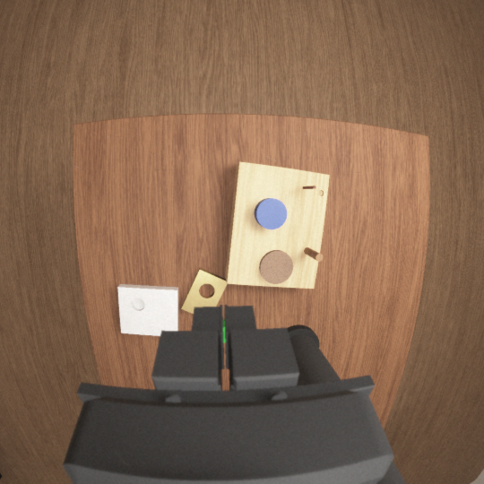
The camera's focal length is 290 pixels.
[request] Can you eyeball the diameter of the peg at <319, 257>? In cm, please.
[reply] 1.2
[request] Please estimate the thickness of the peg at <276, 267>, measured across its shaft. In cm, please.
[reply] 5.4
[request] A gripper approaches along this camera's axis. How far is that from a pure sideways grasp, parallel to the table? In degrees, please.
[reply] 78
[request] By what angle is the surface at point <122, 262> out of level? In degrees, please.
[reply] 0
